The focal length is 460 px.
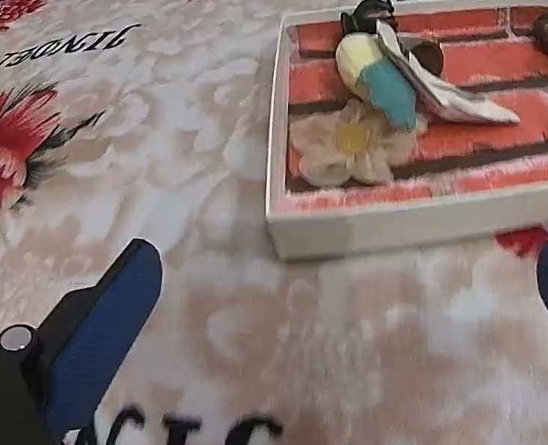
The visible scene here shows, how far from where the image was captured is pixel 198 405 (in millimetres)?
205

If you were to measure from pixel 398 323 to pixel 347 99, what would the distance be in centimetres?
17.9

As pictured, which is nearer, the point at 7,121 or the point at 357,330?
the point at 357,330

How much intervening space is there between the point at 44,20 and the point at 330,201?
641 millimetres

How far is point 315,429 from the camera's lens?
18.9 cm

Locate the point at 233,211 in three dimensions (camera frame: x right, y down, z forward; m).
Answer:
(-0.024, -0.006, 0.278)

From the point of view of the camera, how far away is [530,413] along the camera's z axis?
16.7cm

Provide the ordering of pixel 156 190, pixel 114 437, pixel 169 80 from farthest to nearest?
pixel 169 80 → pixel 156 190 → pixel 114 437

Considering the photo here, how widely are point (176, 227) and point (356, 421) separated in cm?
15.5

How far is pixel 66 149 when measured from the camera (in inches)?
14.07

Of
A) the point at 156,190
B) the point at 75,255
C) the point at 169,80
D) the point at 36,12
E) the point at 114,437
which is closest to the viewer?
the point at 114,437

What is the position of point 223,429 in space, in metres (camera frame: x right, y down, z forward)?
(-0.026, 0.096, 0.195)

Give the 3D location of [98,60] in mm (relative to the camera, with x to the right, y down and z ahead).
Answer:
(-201, -168, 464)

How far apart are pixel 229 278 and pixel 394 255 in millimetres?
89

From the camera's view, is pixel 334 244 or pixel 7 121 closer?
pixel 334 244

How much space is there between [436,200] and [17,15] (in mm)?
849

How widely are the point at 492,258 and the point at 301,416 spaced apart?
125 mm

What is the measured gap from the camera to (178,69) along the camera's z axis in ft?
1.357

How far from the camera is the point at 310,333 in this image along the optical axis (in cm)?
22.0

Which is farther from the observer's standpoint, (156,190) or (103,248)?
(156,190)

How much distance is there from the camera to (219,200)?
0.941ft

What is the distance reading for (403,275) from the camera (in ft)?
0.751

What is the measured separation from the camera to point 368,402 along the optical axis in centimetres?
19.2
